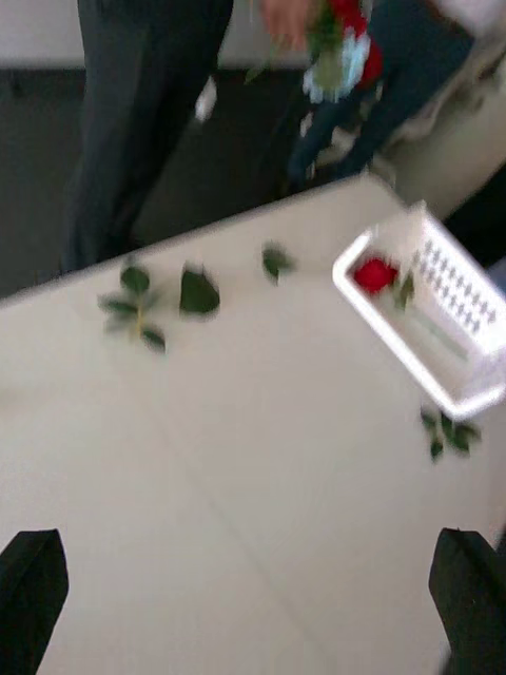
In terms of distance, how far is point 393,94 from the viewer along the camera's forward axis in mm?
1652

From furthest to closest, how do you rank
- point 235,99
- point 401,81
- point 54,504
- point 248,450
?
point 235,99 → point 401,81 → point 248,450 → point 54,504

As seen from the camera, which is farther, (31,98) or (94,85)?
(31,98)

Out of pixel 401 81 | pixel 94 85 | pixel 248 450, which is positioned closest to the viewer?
pixel 248 450

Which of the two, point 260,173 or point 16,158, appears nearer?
point 16,158

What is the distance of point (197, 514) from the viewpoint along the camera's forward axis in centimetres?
51.3

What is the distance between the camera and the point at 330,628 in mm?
511

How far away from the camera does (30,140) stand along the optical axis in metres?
1.702

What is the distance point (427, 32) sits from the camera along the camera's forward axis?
4.609 ft

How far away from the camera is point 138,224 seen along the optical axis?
170.2 centimetres

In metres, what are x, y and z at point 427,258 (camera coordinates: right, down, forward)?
(0.397, -0.178, 0.927)

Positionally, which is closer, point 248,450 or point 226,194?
point 248,450

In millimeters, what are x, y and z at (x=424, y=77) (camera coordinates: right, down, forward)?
(656, -987, 1548)

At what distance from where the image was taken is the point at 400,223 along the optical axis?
32.84 inches

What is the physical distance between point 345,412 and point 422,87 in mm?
1506

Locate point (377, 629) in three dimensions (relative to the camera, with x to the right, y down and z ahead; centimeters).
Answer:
(16.6, 38.2, 53.5)

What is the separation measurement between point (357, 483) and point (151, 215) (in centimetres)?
147.1

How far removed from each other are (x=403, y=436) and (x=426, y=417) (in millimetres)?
75

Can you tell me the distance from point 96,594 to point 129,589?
0.110 feet

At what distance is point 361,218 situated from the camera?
992 mm

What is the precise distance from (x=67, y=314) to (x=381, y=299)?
23.51 inches

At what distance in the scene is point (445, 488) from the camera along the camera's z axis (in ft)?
2.282

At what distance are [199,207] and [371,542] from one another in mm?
1637
